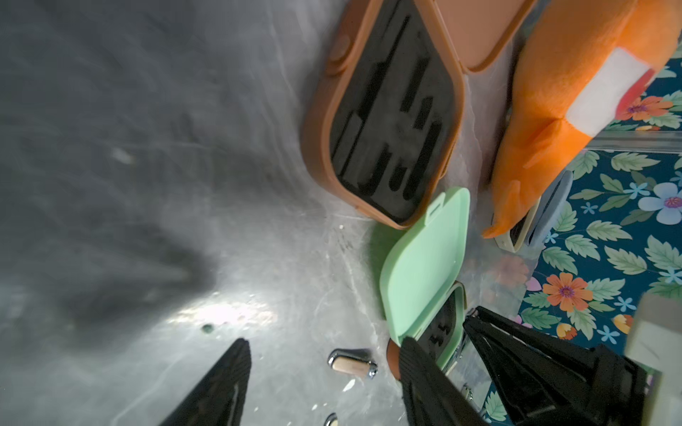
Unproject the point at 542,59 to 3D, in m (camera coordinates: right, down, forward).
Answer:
(0.186, -0.127, 0.208)

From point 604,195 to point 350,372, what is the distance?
0.793 metres

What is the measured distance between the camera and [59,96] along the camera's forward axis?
0.069 m

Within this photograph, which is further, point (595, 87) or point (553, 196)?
point (553, 196)

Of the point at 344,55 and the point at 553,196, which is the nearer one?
the point at 344,55

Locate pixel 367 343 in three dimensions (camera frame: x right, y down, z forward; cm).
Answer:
(3.2, 10.2, 20.0)

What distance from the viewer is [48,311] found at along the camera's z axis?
0.078 m

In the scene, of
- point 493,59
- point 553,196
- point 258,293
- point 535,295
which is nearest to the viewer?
point 258,293

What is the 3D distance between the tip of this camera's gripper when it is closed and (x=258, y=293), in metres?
0.049

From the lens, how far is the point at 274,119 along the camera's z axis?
0.355 feet

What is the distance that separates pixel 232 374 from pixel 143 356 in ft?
0.172

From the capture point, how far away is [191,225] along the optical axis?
0.322 ft

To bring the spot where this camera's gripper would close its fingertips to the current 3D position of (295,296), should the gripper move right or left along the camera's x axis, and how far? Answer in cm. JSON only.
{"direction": "left", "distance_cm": 2.1}

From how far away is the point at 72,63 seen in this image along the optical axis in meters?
0.069

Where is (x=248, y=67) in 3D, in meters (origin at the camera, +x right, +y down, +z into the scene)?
(-0.033, -0.056, 0.097)

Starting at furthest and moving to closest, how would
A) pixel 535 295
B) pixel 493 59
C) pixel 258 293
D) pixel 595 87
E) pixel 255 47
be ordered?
pixel 535 295 > pixel 595 87 > pixel 493 59 > pixel 258 293 > pixel 255 47

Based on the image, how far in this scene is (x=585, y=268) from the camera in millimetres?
592

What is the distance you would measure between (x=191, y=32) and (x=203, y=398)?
10.9 cm

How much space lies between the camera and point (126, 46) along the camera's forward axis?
0.244 ft

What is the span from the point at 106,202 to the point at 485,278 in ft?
1.430

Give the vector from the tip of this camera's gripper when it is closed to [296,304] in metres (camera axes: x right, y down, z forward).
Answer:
(-0.020, 0.000, 0.047)

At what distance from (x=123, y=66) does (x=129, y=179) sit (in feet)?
0.110

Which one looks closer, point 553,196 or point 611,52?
point 611,52

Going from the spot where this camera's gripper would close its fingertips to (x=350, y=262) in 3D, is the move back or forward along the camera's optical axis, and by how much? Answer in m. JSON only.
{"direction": "forward", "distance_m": 0.067}

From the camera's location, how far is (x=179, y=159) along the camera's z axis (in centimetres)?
9.0

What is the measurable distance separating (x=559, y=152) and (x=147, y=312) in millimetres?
329

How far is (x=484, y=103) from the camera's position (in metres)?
0.226
